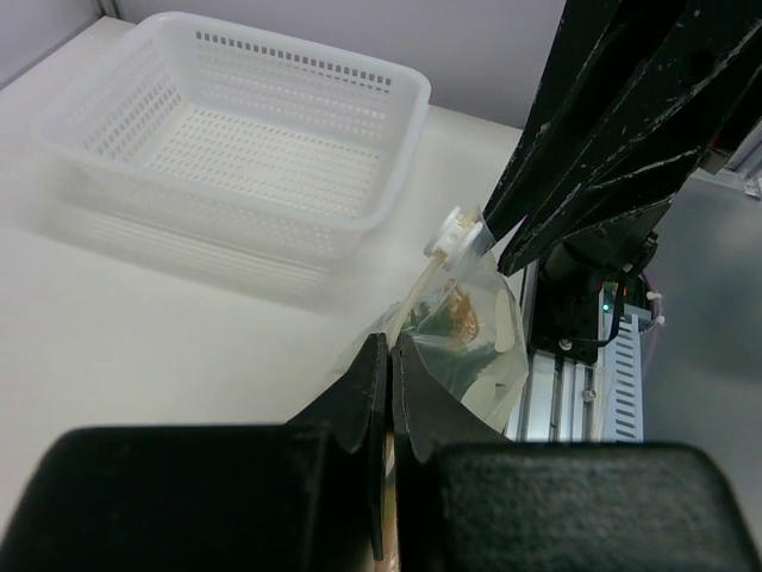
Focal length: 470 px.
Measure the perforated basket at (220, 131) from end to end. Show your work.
True size ≈ 34.9 cm
Edges: (66, 93), (403, 177)
Size in the image = √((403 - 66)² + (177 - 93)²) = 347 px
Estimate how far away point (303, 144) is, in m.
0.601
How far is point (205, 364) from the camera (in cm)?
42.3
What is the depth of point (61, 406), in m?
0.387
